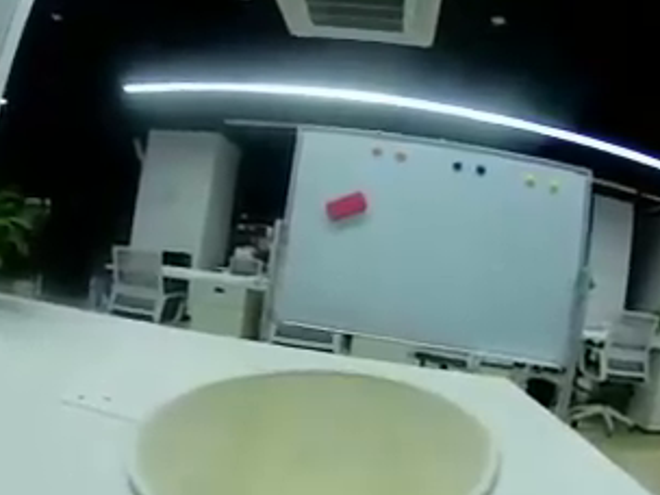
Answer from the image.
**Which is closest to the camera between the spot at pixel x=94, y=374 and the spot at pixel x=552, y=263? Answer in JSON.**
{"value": "spot at pixel x=94, y=374"}

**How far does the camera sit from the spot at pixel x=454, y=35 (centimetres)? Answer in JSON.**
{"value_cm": 293}

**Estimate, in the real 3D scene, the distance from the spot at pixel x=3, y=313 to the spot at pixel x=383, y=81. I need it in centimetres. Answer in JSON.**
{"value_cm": 364}

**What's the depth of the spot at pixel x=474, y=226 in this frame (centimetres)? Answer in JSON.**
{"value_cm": 125}

